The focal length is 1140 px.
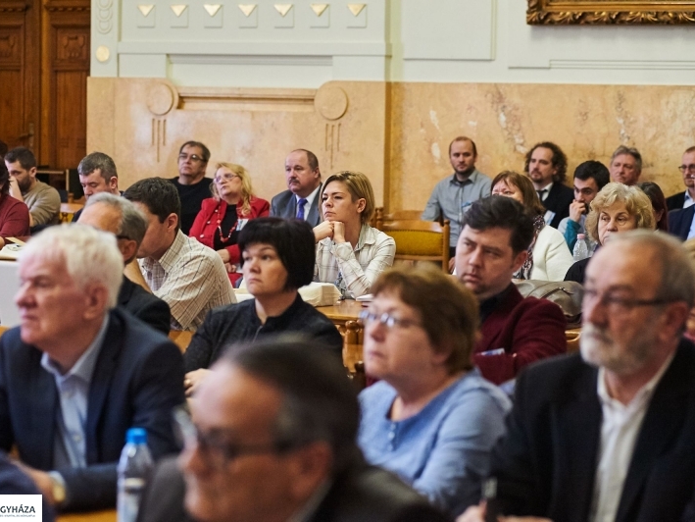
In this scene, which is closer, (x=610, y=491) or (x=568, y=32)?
(x=610, y=491)

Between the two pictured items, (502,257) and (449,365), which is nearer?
(449,365)

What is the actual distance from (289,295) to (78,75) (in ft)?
30.9

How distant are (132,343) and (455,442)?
2.58 ft

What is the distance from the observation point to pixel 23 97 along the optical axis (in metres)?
12.5

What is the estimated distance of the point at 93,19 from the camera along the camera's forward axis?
1003 cm

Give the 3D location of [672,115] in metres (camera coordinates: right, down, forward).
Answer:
(2.60, -1.16, 9.10)

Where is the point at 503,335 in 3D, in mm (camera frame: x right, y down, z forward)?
(458, 217, 3347)

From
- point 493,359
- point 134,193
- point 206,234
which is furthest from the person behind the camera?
point 206,234

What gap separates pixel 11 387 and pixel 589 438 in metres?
1.34

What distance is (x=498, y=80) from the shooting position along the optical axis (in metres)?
9.36

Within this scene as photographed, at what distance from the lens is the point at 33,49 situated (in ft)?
41.0

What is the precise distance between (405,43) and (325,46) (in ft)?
2.19

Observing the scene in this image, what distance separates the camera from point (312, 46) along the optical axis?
9.61m

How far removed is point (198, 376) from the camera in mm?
3459

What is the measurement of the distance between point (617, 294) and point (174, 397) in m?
1.01

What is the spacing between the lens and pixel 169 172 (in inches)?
395

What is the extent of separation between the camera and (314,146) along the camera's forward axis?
32.0 ft

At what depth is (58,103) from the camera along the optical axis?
1246 cm

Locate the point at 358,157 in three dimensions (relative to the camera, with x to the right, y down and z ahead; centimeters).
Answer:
(9, -88, 965)

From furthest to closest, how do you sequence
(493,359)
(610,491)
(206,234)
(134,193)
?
1. (206,234)
2. (134,193)
3. (493,359)
4. (610,491)

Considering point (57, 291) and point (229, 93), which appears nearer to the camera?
point (57, 291)

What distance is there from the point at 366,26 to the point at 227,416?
829 centimetres
